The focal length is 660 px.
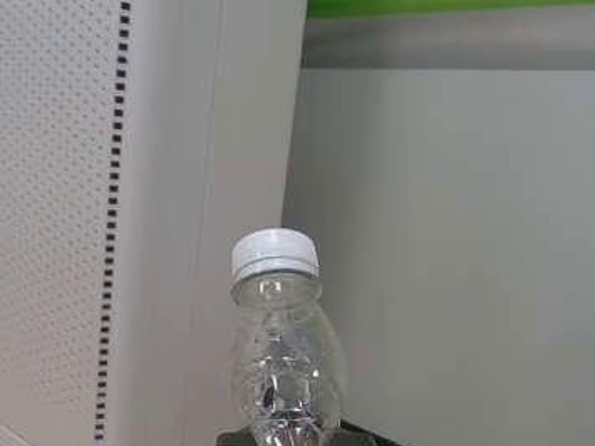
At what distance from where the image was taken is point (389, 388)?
1145mm

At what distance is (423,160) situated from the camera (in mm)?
1102

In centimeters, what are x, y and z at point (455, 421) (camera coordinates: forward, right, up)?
(106.8, 25.9, -32.8)

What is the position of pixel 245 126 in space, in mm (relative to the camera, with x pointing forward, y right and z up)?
(865, -68, 123)

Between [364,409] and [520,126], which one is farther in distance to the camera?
[364,409]

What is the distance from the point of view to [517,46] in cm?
100.4

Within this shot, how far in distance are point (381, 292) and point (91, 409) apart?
55.9 cm

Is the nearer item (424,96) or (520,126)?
(520,126)

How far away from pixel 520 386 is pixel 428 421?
6.96 inches

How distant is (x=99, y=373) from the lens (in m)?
0.769

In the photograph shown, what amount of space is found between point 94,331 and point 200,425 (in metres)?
0.223

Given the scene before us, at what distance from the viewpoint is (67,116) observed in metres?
0.786

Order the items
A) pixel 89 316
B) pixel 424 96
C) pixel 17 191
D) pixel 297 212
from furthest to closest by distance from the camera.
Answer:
pixel 297 212
pixel 424 96
pixel 17 191
pixel 89 316

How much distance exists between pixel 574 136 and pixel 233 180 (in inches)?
18.92

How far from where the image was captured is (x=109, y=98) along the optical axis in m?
0.736

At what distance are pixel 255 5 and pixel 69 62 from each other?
0.781 ft

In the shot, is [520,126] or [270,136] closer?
[270,136]

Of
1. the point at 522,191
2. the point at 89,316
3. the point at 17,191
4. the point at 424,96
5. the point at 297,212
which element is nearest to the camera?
the point at 89,316

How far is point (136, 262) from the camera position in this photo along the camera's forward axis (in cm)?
75.8

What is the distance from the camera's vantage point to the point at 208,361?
2.883ft

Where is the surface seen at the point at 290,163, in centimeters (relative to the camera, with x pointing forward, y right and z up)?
(127.3, -1.5, 11.1)

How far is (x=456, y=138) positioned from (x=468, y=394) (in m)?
0.410

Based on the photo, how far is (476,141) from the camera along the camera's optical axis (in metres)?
1.043
